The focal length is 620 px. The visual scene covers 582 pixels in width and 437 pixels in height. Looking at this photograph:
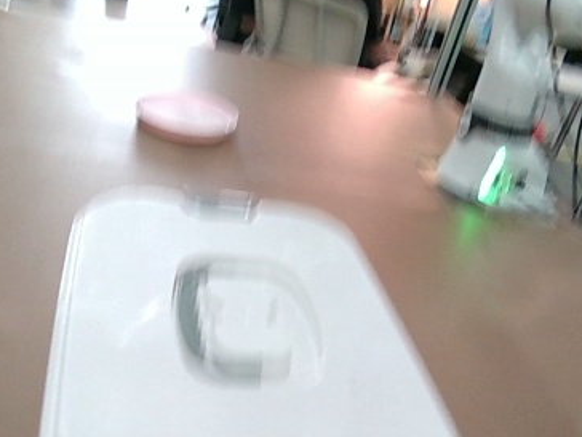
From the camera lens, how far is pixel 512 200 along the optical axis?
1.128 m

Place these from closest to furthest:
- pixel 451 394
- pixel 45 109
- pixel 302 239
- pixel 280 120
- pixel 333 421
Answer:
pixel 333 421
pixel 302 239
pixel 451 394
pixel 45 109
pixel 280 120

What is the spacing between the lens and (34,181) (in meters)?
0.833

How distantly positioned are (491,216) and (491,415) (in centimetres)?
53.9

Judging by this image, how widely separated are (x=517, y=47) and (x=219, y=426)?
989mm

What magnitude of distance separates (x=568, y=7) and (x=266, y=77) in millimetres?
725

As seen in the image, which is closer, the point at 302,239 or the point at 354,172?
the point at 302,239

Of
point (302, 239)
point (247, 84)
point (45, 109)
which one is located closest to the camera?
point (302, 239)

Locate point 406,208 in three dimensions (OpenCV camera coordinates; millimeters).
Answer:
(192, -14, 1042)

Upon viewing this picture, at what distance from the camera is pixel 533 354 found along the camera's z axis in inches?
29.21

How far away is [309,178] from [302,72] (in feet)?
2.281

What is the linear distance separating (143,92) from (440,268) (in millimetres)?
698

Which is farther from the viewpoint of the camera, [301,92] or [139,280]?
[301,92]

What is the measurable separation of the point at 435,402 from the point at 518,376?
36.1 centimetres

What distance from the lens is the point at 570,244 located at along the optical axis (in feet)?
3.511

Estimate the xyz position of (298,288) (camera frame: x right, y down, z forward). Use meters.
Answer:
(0.005, 0.052, 0.456)

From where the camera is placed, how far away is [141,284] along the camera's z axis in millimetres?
417

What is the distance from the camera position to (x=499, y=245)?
997 millimetres

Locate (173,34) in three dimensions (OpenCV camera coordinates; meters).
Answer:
(-0.316, -0.488, 1.721)

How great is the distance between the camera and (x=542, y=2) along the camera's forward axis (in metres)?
1.058

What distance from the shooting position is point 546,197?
1.152 metres

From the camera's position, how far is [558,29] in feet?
3.461
